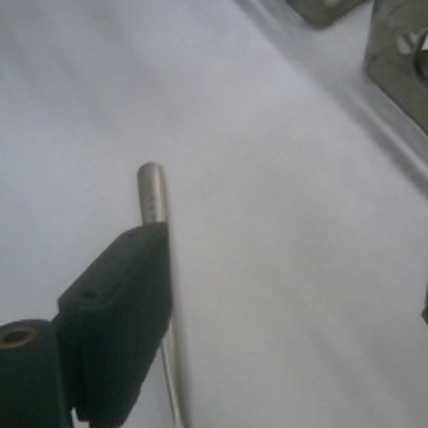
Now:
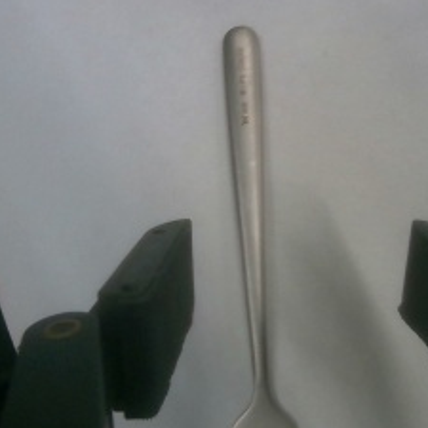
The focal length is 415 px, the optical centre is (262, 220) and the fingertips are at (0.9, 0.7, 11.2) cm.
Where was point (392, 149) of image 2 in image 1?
[266, 230]
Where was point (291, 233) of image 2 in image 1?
[197, 303]
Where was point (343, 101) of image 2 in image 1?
[226, 203]
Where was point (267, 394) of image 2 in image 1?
out of view
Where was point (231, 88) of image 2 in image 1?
[144, 205]
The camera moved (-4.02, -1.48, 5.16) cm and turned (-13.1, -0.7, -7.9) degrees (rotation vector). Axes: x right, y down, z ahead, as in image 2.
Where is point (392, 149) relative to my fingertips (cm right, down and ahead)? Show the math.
Same point in image 1: (266, 230)
Lens distortion: small
Without the rotation = (266, 230) rotated by (13.1, 0.7, 7.9) degrees = (276, 135)
Shift in x = 276 − 392 = -116 px
Pixels from centre = 276 − 262 = 14 px
Depth = (focal length × move right − pixels from centre × move ahead) / shift = (415 × (-4.02) − 14 × 5.16) / (-116) = (-1668.3 − 72.24) / (-116) = -1740.54 / (-116) = 15.0 cm
Right of the camera = (x − centre x) × depth / focal length = (392 − 262) × 15.0 / 415 = 4.7 cm
Down from the camera = (y − centre y) × depth / focal length = (149 − 220) × 15.0 / 415 = -2.6 cm
From the fingertips = (right, down, depth) − fingertips = (4.7, -2.6, 15.0) − (0.9, 0.7, 11.2) = (3.8, -3.3, 3.8) cm
Between the fingers? no
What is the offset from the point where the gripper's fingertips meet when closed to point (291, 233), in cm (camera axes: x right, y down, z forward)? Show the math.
Same point in image 1: (197, 303)
Lens distortion: small
Without the rotation = (197, 303) rotated by (13.1, 0.7, 7.9) degrees = (199, 198)
Shift in x = 199 − 291 = -92 px
Pixels from centre = 199 − 262 = -63 px
Depth = (focal length × move right − pixels from centre × move ahead) / shift = (415 × (-4.02) − (-63) × 5.16) / (-92) = (-1668.3 − (-325.08)) / (-92) = -1343.22 / (-92) = 14.6 cm
Right of the camera = (x − centre x) × depth / focal length = (291 − 262) × 14.6 / 415 = 1.0 cm
Down from the camera = (y − centre y) × depth / focal length = (233 − 220) × 14.6 / 415 = 0.5 cm
From the fingertips = (right, down, depth) − fingertips = (1.0, 0.5, 14.6) − (0.9, 0.7, 11.2) = (0.1, -0.2, 3.4) cm
Between the fingers? no
